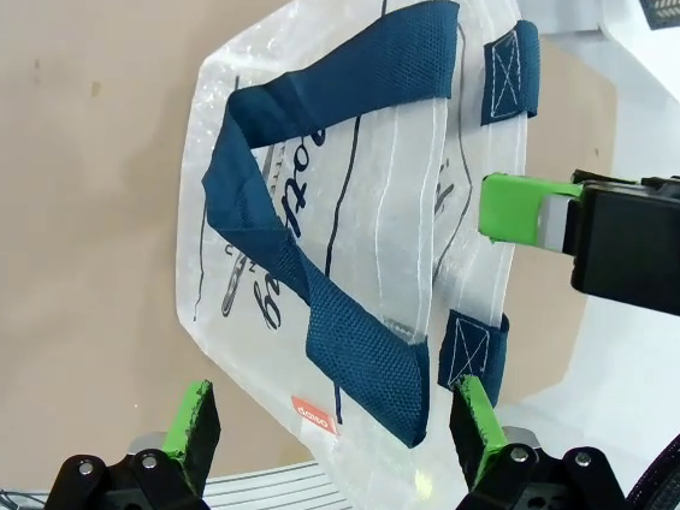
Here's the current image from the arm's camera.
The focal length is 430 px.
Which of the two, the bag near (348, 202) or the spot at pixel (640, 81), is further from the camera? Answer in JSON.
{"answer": "spot at pixel (640, 81)"}
